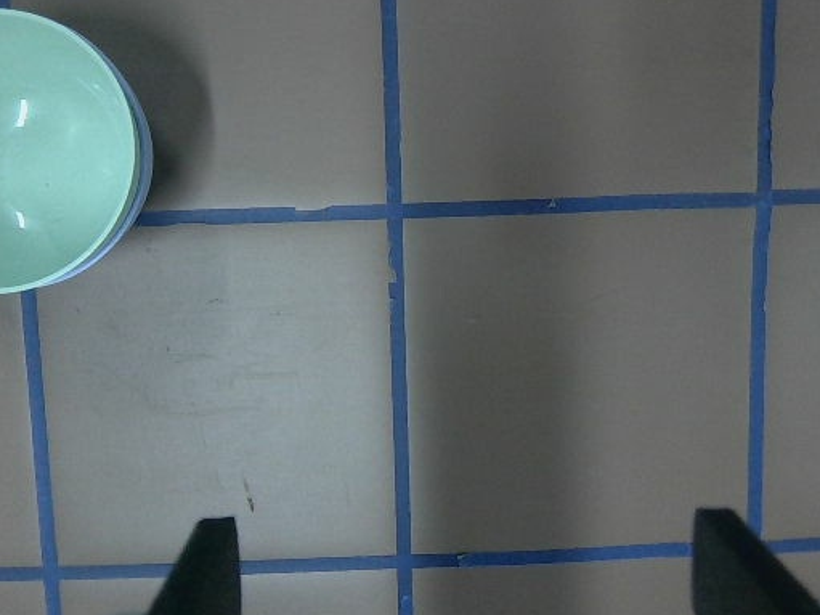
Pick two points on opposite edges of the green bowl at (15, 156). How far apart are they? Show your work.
True size ≈ 15.2 cm
Opposite edges: (12, 10), (12, 291)
Size in the image = 291 - 10 = 281 px
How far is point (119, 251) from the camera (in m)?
0.488
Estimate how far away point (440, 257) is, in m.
0.492
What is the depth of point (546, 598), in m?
0.518
